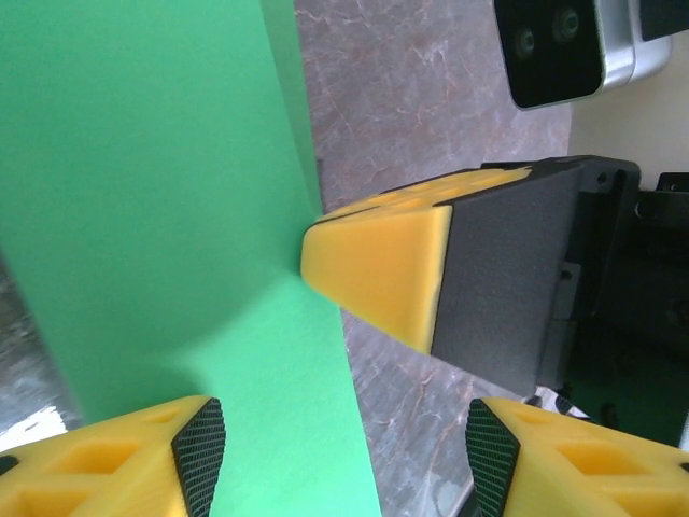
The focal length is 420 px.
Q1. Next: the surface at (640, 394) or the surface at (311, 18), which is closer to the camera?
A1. surface at (640, 394)

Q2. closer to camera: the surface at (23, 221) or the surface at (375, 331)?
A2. surface at (23, 221)

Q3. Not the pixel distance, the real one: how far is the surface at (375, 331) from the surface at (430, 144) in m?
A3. 0.103

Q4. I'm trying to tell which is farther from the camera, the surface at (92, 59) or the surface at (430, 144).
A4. surface at (430, 144)

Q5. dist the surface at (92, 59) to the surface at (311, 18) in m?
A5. 0.082

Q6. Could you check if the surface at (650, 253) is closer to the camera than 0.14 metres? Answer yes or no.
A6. yes

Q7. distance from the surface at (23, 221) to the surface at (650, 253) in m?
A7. 0.152

